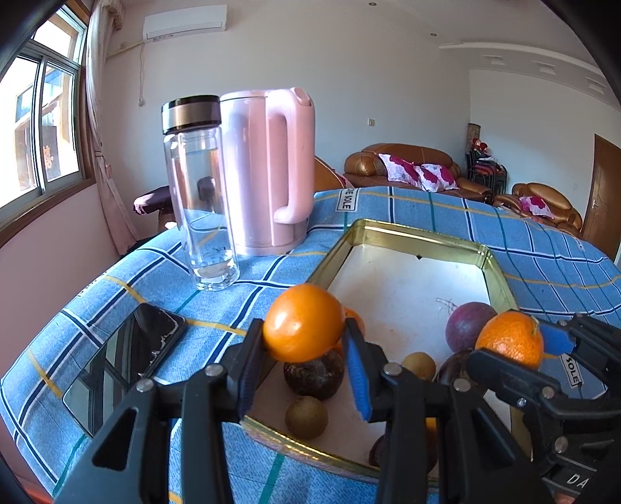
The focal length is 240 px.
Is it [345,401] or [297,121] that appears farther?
[297,121]

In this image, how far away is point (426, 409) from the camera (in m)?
0.061

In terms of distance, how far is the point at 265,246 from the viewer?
0.327 metres

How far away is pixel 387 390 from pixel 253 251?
28.6cm

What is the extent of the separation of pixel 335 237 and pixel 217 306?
20.7 centimetres

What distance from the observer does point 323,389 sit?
0.136 metres

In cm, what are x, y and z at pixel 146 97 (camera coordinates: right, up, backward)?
(-143.5, 153.4, -139.1)

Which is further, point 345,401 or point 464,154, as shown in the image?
point 464,154

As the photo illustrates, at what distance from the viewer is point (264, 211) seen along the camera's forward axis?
29.9 cm

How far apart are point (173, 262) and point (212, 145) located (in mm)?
163

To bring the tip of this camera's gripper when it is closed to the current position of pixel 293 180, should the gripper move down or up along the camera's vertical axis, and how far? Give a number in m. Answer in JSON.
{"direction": "up", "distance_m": 0.124}

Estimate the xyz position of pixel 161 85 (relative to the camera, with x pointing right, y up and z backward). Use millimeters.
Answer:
(-1302, 1649, -1394)

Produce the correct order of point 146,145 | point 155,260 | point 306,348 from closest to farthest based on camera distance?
point 306,348, point 155,260, point 146,145

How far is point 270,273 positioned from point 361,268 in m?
0.112

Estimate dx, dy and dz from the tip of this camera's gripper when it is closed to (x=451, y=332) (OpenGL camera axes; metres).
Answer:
(0.119, -0.019, -0.027)

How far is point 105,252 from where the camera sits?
142.3 cm

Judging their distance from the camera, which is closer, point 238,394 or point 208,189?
point 238,394

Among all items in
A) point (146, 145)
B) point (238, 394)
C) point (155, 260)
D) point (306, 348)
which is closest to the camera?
point (238, 394)

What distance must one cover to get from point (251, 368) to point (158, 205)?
185.2cm

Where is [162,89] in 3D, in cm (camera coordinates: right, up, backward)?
(-129.1, 160.6, -142.7)

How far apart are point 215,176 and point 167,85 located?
2.281 m

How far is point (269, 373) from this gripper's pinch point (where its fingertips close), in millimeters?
58

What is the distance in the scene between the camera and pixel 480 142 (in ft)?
9.167

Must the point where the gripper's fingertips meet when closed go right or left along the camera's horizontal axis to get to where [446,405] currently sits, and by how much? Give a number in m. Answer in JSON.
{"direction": "right", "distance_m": 0.048}

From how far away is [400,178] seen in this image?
2.146 m

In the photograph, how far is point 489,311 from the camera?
0.474 ft

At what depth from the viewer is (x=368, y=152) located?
2.420 meters
